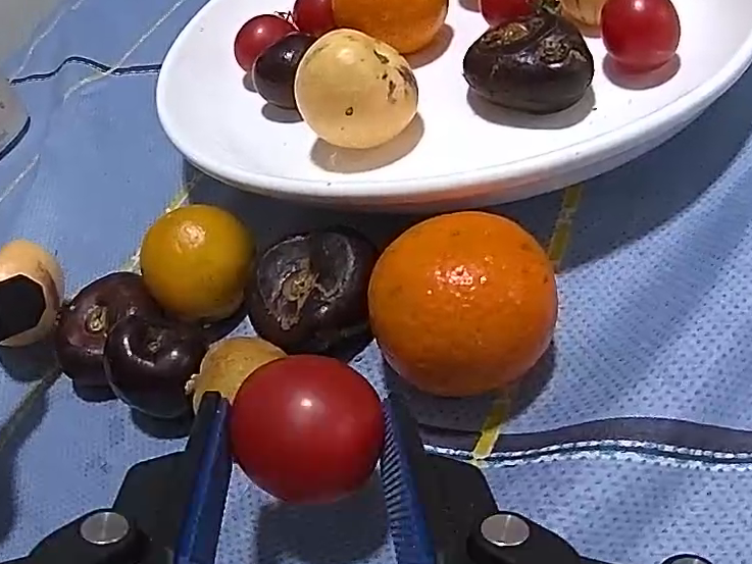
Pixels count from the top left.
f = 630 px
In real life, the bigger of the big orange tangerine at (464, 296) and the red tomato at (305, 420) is the big orange tangerine.
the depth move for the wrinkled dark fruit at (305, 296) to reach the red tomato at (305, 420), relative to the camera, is closer
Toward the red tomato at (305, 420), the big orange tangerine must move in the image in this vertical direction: down.
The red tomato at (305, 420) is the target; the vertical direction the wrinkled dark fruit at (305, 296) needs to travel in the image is down.
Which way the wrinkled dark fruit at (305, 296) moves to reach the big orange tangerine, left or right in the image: right.
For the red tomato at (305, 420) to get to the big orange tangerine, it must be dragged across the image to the right.
